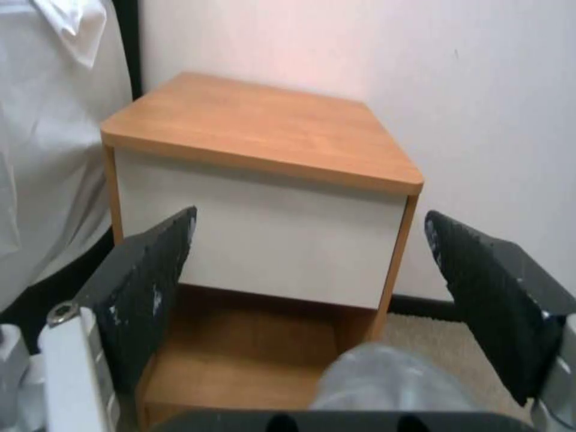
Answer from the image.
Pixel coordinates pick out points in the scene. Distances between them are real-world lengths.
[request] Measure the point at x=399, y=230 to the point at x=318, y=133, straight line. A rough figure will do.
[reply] 15 centimetres
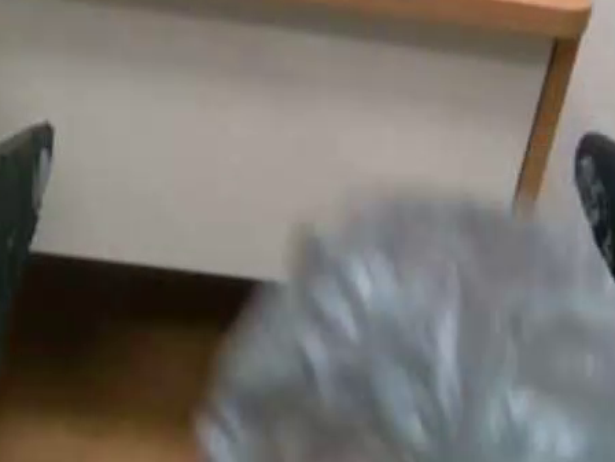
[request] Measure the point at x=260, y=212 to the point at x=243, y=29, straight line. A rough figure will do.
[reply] 9 centimetres
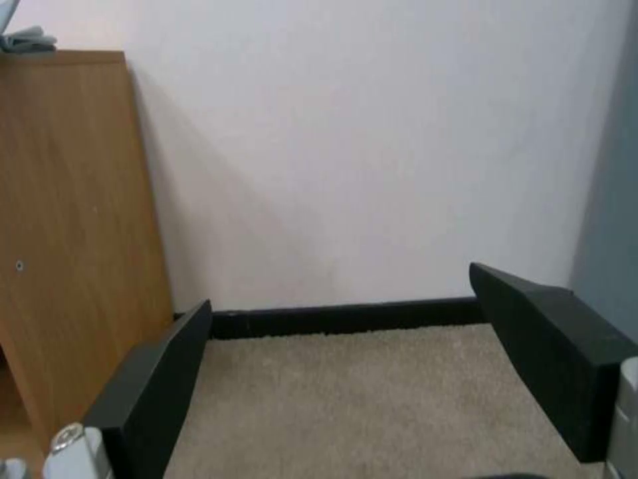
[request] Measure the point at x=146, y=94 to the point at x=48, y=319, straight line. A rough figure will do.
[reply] 32 centimetres
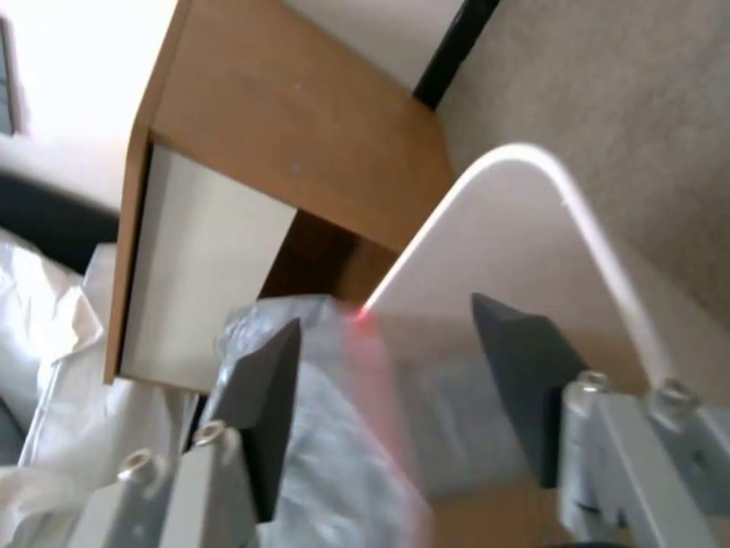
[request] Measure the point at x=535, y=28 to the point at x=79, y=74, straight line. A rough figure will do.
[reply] 73 centimetres
